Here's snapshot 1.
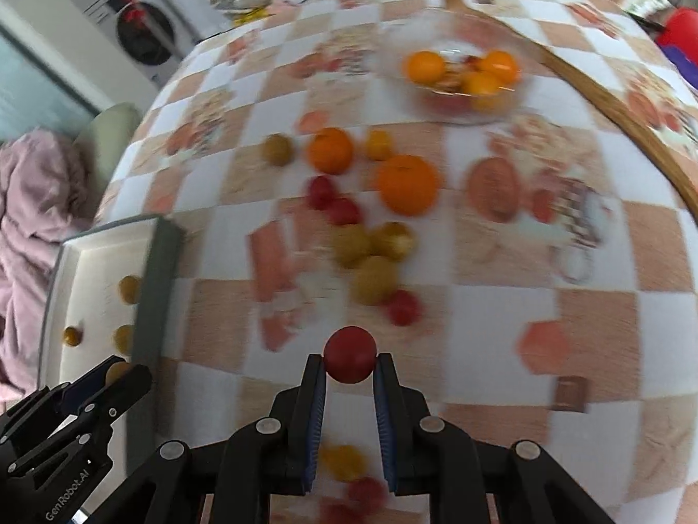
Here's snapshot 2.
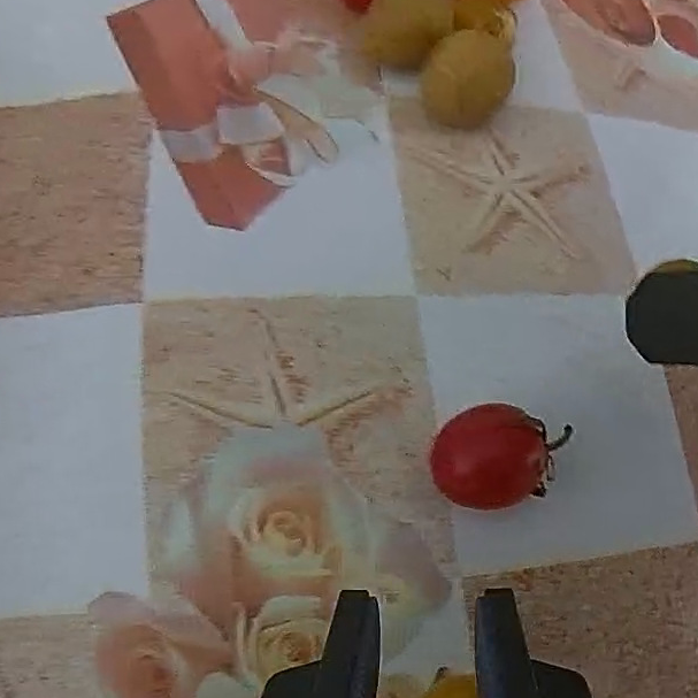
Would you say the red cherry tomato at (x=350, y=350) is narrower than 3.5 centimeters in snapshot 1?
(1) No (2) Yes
(2) Yes
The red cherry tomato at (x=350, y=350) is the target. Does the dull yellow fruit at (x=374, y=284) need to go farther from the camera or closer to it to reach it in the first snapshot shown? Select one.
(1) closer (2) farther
(1) closer
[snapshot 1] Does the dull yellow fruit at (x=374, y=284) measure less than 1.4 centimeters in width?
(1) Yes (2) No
(2) No
